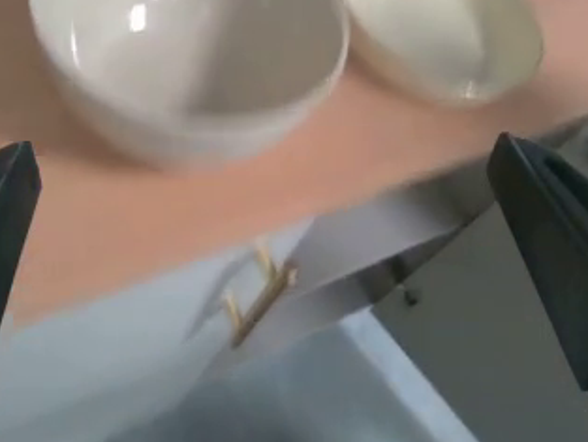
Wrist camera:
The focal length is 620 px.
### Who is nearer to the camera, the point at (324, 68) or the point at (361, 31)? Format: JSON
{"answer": "point at (324, 68)"}

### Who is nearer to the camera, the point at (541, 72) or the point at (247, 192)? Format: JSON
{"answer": "point at (247, 192)"}

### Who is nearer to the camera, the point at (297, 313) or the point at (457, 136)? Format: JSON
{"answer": "point at (457, 136)"}

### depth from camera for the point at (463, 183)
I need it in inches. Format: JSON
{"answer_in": 33.4}

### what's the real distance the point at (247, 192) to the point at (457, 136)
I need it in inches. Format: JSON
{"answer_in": 6.0}

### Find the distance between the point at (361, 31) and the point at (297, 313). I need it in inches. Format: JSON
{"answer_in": 28.4}

